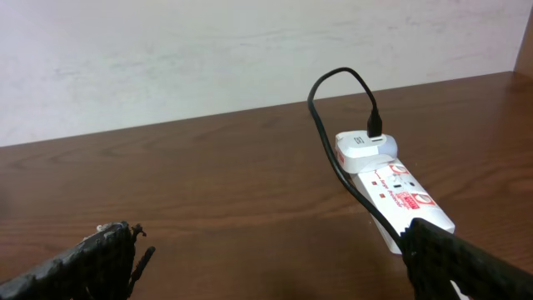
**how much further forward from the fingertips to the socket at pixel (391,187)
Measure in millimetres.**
187 mm

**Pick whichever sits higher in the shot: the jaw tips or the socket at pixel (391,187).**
the socket at pixel (391,187)

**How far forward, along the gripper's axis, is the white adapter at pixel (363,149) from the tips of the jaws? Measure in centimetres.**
22.6 cm

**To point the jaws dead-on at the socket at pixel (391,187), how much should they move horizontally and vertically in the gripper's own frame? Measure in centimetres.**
right by 14.2 cm; down by 9.5 cm

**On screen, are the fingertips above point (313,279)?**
yes

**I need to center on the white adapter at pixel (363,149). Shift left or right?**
right

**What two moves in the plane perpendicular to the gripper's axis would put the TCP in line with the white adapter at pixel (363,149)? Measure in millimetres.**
right by 119 mm; down by 65 mm

